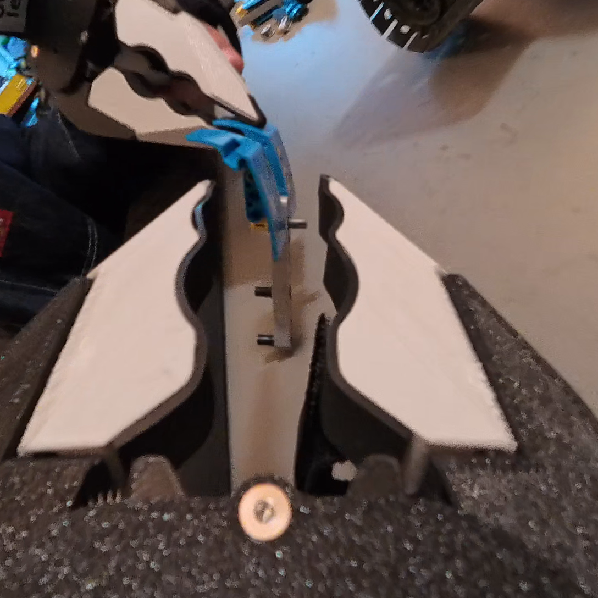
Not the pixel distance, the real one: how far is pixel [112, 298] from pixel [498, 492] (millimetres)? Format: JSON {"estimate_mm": 71}
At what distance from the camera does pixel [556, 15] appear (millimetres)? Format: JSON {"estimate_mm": 195}
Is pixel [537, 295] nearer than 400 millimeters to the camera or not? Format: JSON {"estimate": true}
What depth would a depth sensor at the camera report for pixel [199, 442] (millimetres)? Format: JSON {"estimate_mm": 80}
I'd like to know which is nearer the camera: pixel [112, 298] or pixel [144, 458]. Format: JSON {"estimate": "pixel [144, 458]"}
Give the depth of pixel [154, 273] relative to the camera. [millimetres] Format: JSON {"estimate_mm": 93}
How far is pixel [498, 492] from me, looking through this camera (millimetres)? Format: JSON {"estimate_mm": 64}
